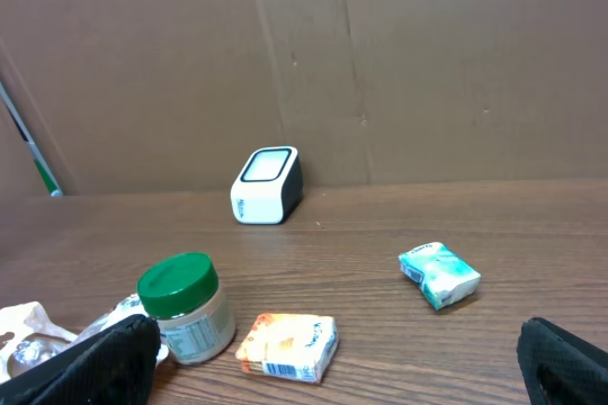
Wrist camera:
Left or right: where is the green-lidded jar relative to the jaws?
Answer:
Left.
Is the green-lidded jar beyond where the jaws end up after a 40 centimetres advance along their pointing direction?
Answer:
Nope.
